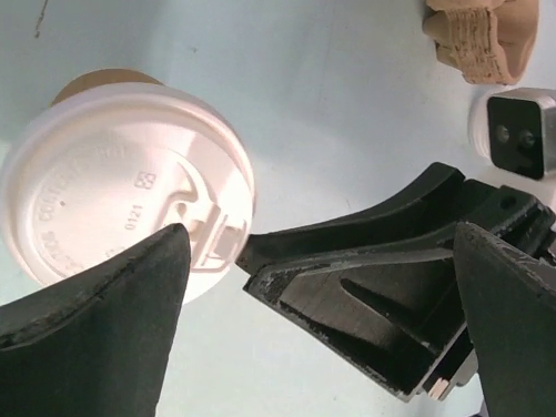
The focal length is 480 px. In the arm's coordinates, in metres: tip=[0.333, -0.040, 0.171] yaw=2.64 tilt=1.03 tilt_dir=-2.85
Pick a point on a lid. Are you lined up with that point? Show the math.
Lid: pixel (128, 164)
Spot straight below the gripper: (234, 206)
Gap right in the picture ≈ -0.035 m
Gap up in the picture ≈ 0.020 m
Picture right, in the arm's axes = (cos(yaw), sin(yaw)) = (cos(2.64), sin(2.64)) = (-0.877, 0.481)
Picture up, in the arm's axes = (-sin(yaw), cos(yaw)) = (-0.481, -0.877)
Move = gap right × picture right + gap up × picture up = -0.035 × (-0.877, 0.481) + 0.020 × (-0.481, -0.877) = (0.021, -0.034) m
Target = tip + move = (0.333, -0.040) + (0.021, -0.034) = (0.354, -0.074) m
Distance to move = √(0.021² + (-0.034)²) = 0.040 m
Lined up (within 0.02 m)? 0.040 ≥ 0.02, so no
